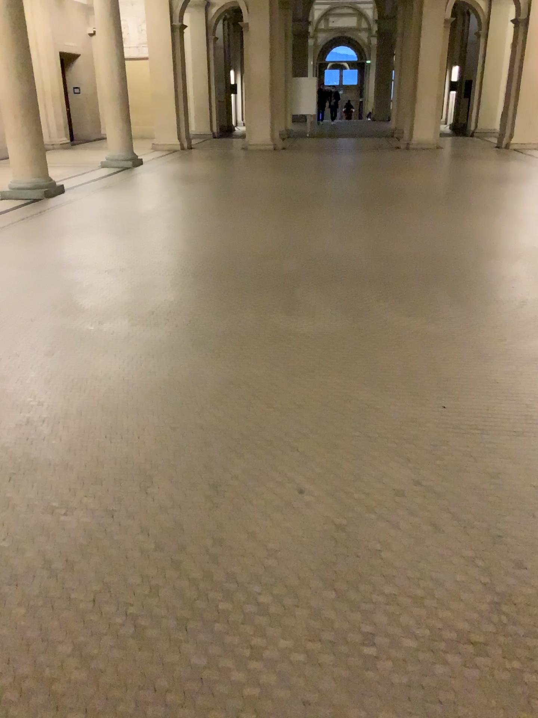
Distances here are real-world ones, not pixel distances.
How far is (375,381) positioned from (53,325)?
7.46ft

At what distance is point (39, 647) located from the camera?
170cm

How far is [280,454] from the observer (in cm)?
260

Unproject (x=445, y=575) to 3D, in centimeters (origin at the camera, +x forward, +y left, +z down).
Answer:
(193, -58, 73)

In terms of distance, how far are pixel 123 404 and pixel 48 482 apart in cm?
69

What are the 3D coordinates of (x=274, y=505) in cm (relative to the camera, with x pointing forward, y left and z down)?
(228, -3, 59)

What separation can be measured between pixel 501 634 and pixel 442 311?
9.15 ft

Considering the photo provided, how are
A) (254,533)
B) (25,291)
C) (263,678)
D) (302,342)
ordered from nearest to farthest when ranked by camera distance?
(263,678), (254,533), (302,342), (25,291)

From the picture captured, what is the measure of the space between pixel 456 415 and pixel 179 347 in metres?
1.71

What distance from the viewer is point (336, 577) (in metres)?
1.93

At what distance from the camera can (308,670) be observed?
162cm

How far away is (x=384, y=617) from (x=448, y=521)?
20.9 inches

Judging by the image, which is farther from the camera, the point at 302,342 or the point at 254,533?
the point at 302,342

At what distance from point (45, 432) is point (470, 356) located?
2391 mm

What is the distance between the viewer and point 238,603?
6.03 ft

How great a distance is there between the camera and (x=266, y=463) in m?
2.55

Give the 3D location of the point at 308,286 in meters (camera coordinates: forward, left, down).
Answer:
(4.75, -0.32, -0.52)

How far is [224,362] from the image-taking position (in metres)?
3.50

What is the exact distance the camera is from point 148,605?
183 cm

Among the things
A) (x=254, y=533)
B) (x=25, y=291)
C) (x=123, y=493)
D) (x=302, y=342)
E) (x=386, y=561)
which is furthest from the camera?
(x=25, y=291)

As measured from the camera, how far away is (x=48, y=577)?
1.95m

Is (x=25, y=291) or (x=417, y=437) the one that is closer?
(x=417, y=437)

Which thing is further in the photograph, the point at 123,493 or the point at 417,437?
the point at 417,437
